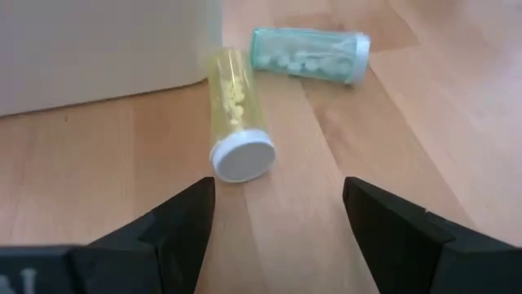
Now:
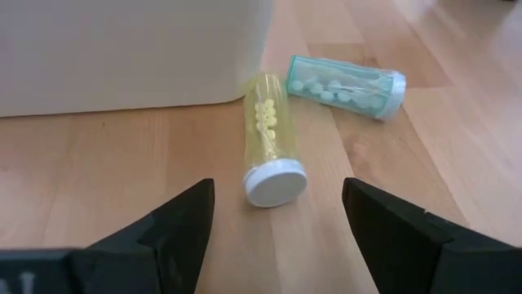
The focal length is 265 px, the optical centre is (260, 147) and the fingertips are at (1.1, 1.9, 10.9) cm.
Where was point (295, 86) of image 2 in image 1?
[261, 59]
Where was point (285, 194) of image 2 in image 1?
[256, 167]
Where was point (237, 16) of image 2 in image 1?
out of view
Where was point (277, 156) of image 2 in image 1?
[242, 129]
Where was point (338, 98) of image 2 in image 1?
[305, 68]
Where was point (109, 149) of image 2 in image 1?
[73, 143]
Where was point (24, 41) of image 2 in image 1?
out of view
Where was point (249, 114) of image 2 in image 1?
[213, 92]
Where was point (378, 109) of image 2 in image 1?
[346, 74]
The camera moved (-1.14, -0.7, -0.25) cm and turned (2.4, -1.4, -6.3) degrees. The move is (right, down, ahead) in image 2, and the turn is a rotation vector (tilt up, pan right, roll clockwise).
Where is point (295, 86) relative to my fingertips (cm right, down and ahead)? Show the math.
In image 1: (261, 59)
Lens distortion: small
Without the rotation = (261, 59) rotated by (-2.4, 1.4, 6.3) degrees = (276, 72)
Disparity in x = 276 - 295 = -19 px
Pixels from centre = 276 - 260 = 16 px
Depth = (focal length * move right - pixels from centre * move ahead) / disparity = (265 * (-1.14) - 16 * (-0.25)) / (-19) = (-302.1 - (-4)) / (-19) = -298.1 / (-19) = 15.7 cm
Right of the camera = (x - centre x) * depth / focal length = (295 - 260) * 15.7 / 265 = 2.1 cm
Down from the camera = (y - centre y) * depth / focal length = (86 - 147) * 15.7 / 265 = -3.6 cm
Offset = (right, down, depth) - fingertips = (2.1, -3.6, 15.7) - (1.1, 1.9, 10.9) = (1.0, -5.5, 4.8) cm
Is that point where the fingertips would close? no
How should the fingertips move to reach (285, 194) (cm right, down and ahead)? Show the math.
In image 1: (256, 167)
Lens distortion: small
Without the rotation = (256, 167) rotated by (-2.4, 1.4, 6.3) degrees = (260, 178)
Disparity in x = 260 - 285 = -25 px
Pixels from centre = 260 - 260 = 0 px
Depth = (focal length * move right - pixels from centre * move ahead) / disparity = (265 * (-1.14) - 0 * (-0.25)) / (-25) = (-302.1 - 0) / (-25) = -302.1 / (-25) = 12.1 cm
Right of the camera = (x - centre x) * depth / focal length = (285 - 260) * 12.1 / 265 = 1.1 cm
Down from the camera = (y - centre y) * depth / focal length = (194 - 147) * 12.1 / 265 = 2.1 cm
Offset = (right, down, depth) - fingertips = (1.1, 2.1, 12.1) - (1.1, 1.9, 10.9) = (0.0, 0.2, 1.2) cm
Is that point where the fingertips would close? maybe
